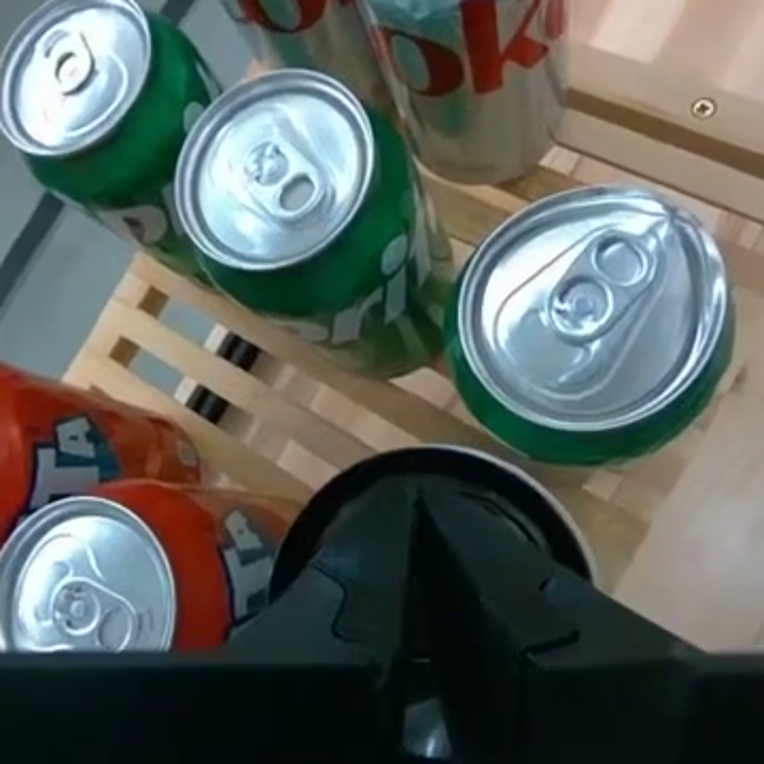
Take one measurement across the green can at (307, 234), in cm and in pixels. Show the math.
True size: about 5.9 cm
Edges: (210, 279), (419, 184)
Size in the image = sqrt((419 - 210)^2 + (279 - 184)^2) = 230 px
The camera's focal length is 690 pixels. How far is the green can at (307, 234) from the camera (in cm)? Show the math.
Distance from the camera = focal length * true size / size in the image = 690 * 5.9 / 230 = 17.7 cm
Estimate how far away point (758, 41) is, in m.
0.43
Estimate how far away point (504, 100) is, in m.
0.22
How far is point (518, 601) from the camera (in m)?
0.07
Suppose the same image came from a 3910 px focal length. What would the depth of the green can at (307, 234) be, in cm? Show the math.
Distance from the camera = focal length * true size / size in the image = 3910 * 5.9 / 230 = 100.3 cm
